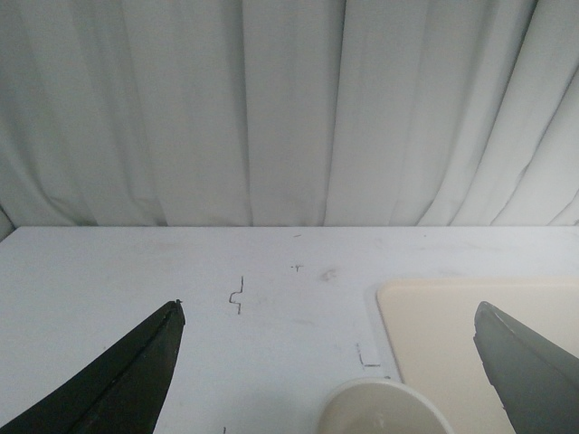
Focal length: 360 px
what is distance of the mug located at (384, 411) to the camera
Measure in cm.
Around 27.7 cm.
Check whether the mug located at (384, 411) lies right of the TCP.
Yes.
